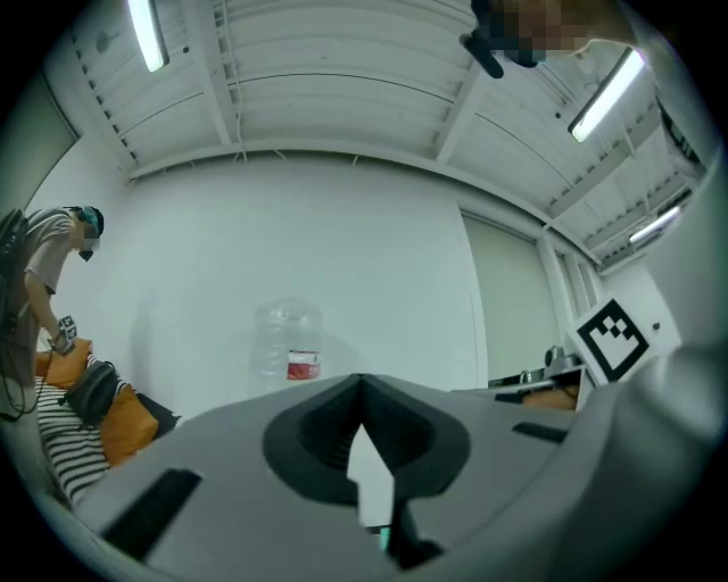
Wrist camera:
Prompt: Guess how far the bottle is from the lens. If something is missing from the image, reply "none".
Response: Approx. 52 centimetres.

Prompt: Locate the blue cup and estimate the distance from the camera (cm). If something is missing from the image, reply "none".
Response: none

